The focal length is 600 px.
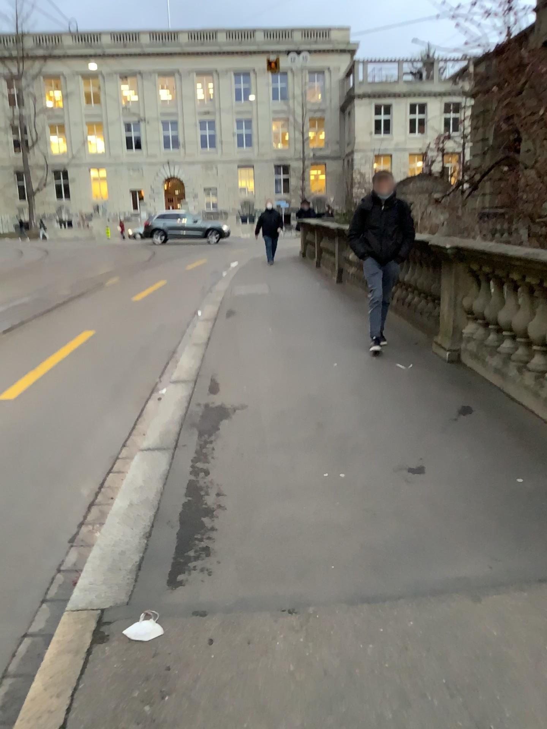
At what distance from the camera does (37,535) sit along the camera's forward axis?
3.08 meters

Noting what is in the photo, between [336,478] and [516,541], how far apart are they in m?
1.00

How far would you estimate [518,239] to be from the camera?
4.01 m

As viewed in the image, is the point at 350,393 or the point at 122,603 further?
the point at 350,393

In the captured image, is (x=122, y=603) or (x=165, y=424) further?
(x=165, y=424)

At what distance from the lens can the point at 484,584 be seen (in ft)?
7.67

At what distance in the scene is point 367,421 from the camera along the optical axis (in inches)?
159

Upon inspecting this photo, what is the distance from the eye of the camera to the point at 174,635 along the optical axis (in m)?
2.17

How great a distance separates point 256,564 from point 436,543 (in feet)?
2.57

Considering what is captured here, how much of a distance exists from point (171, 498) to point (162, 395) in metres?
1.84

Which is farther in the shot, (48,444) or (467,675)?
(48,444)

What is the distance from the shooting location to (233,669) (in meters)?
1.99

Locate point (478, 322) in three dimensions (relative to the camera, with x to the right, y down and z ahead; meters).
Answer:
(1.68, -0.28, 4.90)

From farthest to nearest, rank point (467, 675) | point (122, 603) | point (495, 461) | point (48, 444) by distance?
point (48, 444), point (495, 461), point (122, 603), point (467, 675)

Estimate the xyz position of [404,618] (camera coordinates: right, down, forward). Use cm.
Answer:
(48, 95, 219)

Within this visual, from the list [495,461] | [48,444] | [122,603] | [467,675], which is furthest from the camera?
[48,444]

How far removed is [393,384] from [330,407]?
2.14 ft

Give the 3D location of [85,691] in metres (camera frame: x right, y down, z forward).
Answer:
(-0.59, 1.07, 1.91)

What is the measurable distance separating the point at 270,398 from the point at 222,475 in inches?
48.1

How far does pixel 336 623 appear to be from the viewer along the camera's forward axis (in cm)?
219

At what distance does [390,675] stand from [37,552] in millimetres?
1816

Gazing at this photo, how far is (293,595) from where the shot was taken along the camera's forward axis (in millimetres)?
2361

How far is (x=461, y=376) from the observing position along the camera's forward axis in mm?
4852
